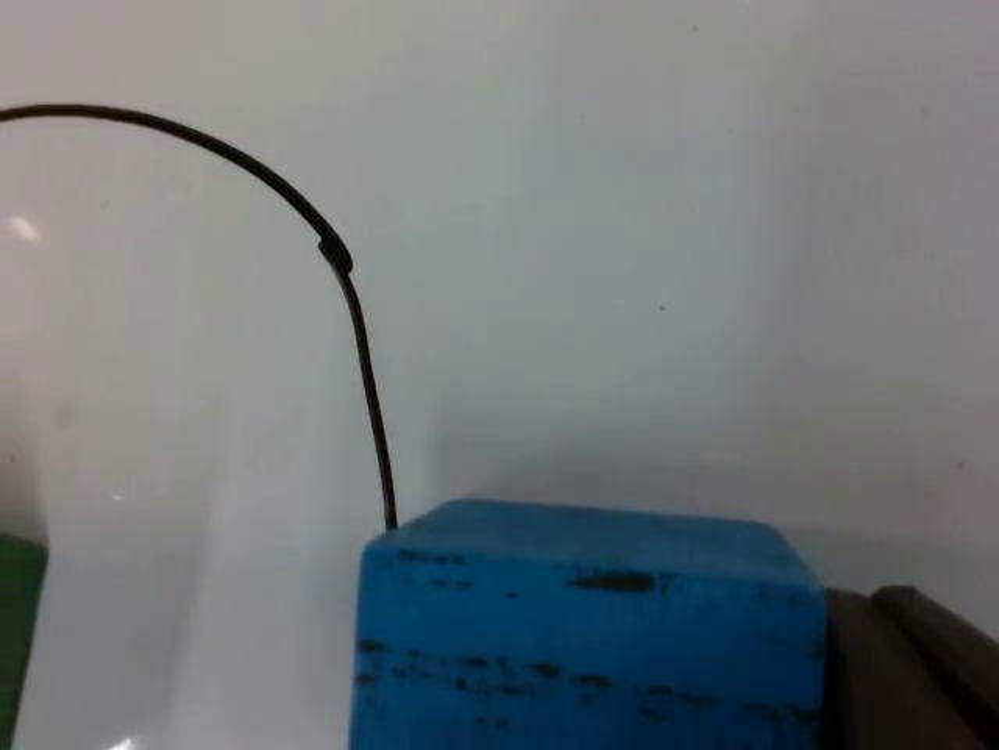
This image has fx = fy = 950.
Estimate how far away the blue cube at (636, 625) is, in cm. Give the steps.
Real span ≈ 5.1 cm
Endpoints: (356, 625), (824, 625)
Span in pixels = 824 − 356 = 468 px
Depth = focal length × real span / span in pixels = 950 × 5.1 / 468 = 10.4 cm
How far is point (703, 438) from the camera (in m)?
0.152
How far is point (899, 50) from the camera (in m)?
0.148
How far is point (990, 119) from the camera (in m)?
0.146
